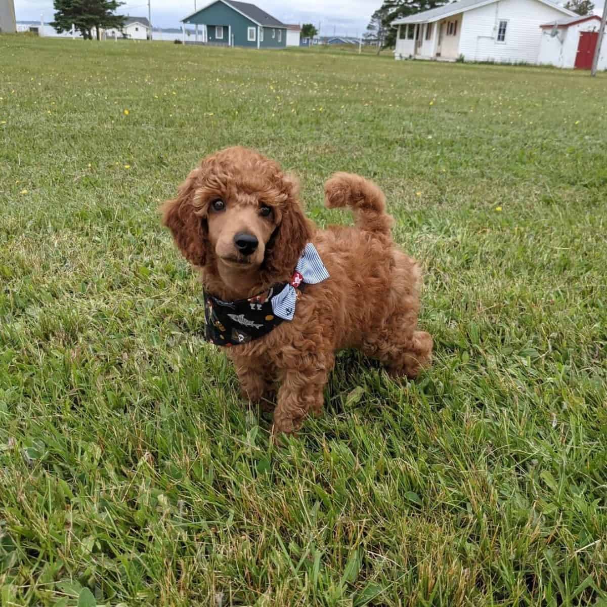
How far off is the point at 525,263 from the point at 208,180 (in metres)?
2.93

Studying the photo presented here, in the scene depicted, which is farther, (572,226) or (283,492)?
(572,226)

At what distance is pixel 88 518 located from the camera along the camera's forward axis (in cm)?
186

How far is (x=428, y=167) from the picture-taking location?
22.9ft

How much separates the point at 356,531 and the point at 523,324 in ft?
6.43

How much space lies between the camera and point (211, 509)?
1984 millimetres

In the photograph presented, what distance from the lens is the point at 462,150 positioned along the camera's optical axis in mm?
7938

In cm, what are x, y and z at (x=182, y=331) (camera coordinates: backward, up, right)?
(-325, -18, -77)

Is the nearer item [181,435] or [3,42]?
[181,435]

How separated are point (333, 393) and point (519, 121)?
1000cm

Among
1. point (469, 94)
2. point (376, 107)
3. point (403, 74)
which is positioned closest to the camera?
point (376, 107)

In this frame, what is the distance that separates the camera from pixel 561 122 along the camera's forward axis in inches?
424

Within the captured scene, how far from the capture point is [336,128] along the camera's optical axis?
909cm

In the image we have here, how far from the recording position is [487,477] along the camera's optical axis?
6.68 feet

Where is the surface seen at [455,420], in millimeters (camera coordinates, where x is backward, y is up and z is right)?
(-2443, -560, 727)

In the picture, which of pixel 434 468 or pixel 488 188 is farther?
pixel 488 188

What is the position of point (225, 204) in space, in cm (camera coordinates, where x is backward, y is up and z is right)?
(-207, 40, -31)

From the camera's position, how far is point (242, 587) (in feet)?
5.58

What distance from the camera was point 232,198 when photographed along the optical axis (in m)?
2.05

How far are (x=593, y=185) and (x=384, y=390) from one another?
5.13 meters

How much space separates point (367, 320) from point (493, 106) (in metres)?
12.4

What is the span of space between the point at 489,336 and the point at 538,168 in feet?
16.1

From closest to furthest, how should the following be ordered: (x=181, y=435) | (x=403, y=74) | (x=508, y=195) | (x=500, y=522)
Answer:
1. (x=500, y=522)
2. (x=181, y=435)
3. (x=508, y=195)
4. (x=403, y=74)
